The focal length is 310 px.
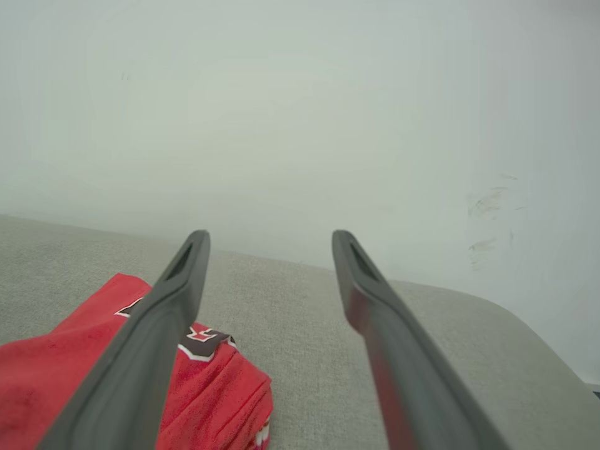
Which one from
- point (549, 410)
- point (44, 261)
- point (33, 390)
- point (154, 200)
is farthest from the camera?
point (154, 200)

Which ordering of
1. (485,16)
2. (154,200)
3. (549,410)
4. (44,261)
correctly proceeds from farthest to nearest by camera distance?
(154,200), (485,16), (44,261), (549,410)

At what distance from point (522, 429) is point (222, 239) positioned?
0.555 meters

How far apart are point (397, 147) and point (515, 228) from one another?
301 mm

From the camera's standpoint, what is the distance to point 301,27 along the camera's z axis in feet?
1.731

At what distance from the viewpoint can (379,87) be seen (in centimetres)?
56.2

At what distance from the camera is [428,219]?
2.126 feet

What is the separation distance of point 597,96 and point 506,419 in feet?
1.946

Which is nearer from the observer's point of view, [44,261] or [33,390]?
[33,390]

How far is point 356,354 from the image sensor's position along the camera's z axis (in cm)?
32.0

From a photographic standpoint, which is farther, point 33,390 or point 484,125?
point 484,125

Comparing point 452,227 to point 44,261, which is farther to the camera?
point 452,227

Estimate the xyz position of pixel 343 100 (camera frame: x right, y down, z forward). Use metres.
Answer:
(0.079, -0.230, 0.569)

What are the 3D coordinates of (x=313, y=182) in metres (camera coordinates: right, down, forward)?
(0.027, -0.087, 0.623)

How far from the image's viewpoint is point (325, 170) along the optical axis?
2.017 ft

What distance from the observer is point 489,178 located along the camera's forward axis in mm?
618

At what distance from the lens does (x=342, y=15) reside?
522 millimetres

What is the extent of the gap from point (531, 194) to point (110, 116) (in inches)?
33.54

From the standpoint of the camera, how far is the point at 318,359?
30.3 cm

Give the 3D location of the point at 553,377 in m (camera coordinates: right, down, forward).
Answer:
(0.287, 0.173, 0.363)

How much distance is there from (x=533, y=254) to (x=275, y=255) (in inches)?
21.23

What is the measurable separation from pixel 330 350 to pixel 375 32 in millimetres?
517

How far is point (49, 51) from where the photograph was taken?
1.763ft
